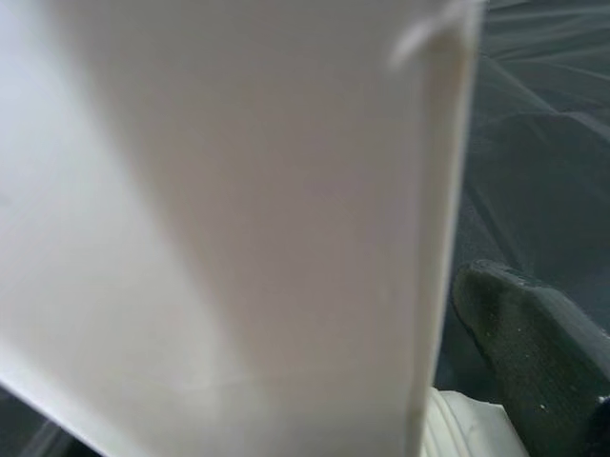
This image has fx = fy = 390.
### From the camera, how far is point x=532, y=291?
7.5 centimetres.

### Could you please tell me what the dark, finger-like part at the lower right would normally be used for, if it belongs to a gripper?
A gripper's finger is normally used for grasping and holding objects.

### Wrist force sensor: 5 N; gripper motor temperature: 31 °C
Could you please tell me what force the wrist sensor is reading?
5 N

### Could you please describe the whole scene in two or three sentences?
A large, pale, smooth-surfaced object fills most of the left and centre of the view, with a soft shadow across it. To the right is dark, creased material, with a dark, rough-textured finger-like part in the lower right corner. A small piece of a white, ridged object shows at the bottom edge.

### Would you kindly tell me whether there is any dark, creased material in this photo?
Yes, there is dark, creased material in view.

